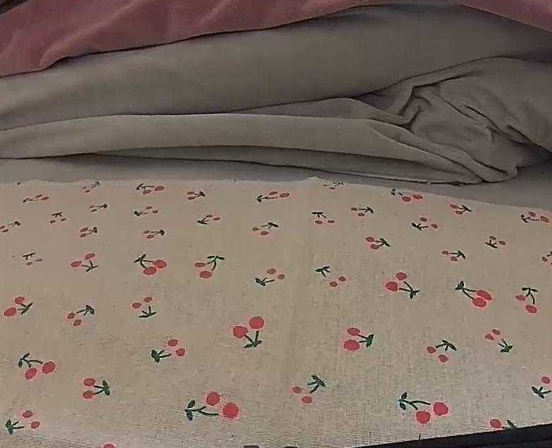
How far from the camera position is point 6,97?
1.285 ft

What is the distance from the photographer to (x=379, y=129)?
33.6 centimetres

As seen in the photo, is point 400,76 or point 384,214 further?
point 400,76

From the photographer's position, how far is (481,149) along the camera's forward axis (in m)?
0.33

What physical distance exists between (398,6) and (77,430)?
0.31m

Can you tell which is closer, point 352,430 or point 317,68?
point 352,430

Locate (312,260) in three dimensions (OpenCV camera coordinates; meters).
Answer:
(0.018, 0.018, 0.255)

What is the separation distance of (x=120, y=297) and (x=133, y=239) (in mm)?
47

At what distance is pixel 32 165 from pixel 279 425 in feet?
0.98

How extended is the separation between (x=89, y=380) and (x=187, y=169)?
0.586 feet

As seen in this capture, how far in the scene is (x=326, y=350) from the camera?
0.21 m

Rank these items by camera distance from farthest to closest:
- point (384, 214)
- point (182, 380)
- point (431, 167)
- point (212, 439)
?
1. point (431, 167)
2. point (384, 214)
3. point (182, 380)
4. point (212, 439)

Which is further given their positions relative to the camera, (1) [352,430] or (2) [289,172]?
(2) [289,172]

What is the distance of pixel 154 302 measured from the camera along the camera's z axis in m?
0.23

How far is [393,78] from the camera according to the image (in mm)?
344

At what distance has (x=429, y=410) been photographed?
0.18 metres

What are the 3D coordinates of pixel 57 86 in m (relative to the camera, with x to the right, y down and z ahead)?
(-0.168, -0.114, 0.379)

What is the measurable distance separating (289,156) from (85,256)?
147 millimetres

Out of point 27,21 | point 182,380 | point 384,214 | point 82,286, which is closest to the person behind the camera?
point 182,380

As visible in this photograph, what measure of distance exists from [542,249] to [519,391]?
0.360ft

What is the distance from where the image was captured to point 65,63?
1.266 ft

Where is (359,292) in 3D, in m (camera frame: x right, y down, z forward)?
(0.038, 0.031, 0.236)

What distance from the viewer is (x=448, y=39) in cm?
32.7
